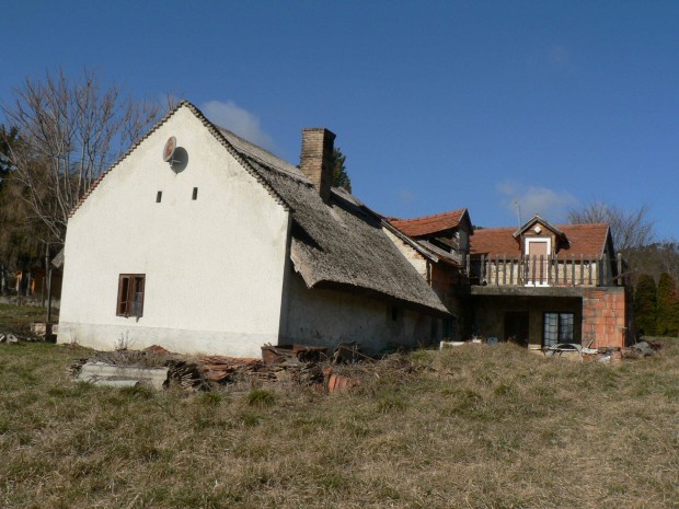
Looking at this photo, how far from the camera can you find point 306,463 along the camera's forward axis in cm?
799

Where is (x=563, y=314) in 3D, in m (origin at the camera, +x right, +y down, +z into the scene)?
(8.10, 2.18, 24.77)

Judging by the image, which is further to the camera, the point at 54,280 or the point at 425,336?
the point at 54,280

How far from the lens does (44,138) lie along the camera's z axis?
28.0 meters

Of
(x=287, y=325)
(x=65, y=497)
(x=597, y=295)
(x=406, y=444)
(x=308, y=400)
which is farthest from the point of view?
(x=597, y=295)

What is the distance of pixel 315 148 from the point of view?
70.9 ft

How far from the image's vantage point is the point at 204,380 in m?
12.1

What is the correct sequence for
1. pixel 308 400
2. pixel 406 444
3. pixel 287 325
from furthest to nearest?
pixel 287 325 > pixel 308 400 > pixel 406 444

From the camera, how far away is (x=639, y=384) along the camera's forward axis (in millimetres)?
13289

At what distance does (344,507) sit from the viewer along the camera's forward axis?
6.93m

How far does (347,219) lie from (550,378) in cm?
900

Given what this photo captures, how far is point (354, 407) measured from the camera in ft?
35.7

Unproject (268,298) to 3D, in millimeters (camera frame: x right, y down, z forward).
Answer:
(-1571, 974, 15234)

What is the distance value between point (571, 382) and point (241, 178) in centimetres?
852

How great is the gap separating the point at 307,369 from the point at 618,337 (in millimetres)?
11409

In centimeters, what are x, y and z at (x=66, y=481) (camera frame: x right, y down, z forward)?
(-295, 245, 740)

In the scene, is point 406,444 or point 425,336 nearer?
point 406,444

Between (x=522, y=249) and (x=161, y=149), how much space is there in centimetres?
1343

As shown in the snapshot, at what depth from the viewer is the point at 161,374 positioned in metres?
11.9

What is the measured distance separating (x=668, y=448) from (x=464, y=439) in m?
2.56

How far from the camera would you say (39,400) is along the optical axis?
10711mm

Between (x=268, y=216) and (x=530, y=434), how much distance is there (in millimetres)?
8115

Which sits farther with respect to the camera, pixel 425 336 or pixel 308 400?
pixel 425 336
